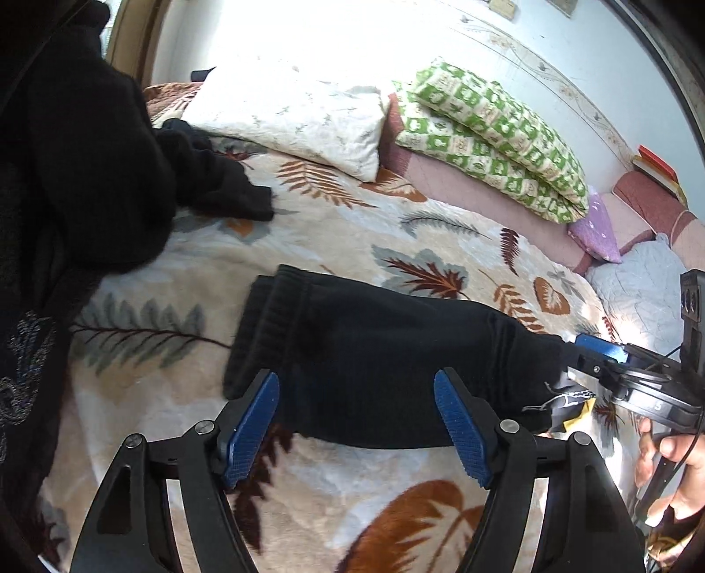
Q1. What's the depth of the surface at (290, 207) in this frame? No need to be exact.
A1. 0.36 metres

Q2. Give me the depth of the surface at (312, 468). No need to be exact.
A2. 0.14 metres

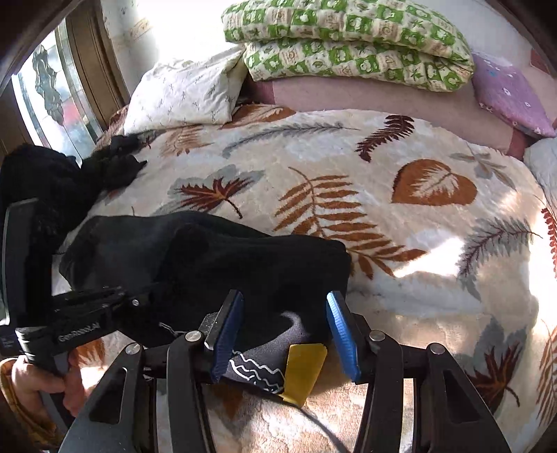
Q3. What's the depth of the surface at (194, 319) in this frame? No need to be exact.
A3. 0.16 metres

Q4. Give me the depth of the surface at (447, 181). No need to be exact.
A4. 0.25 metres

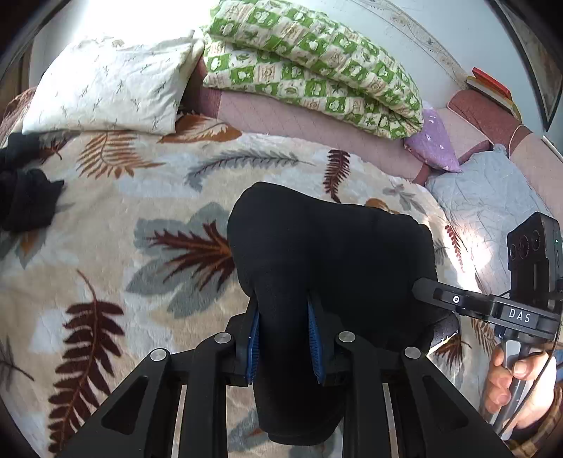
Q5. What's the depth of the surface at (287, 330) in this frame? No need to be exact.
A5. 0.10 metres

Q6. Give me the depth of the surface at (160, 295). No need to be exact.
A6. 0.17 metres

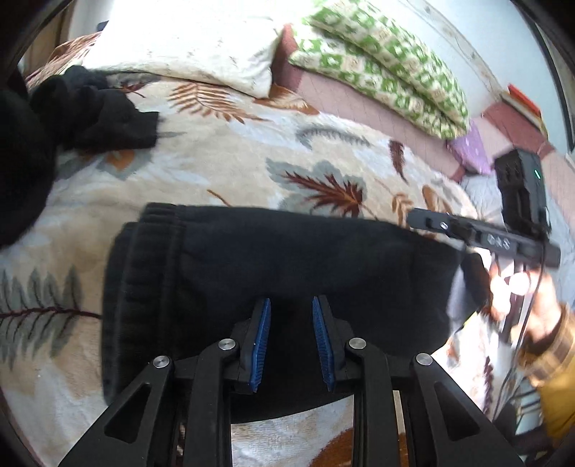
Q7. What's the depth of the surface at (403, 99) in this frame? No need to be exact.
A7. 0.40 metres

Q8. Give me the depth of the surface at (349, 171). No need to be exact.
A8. 0.31 metres

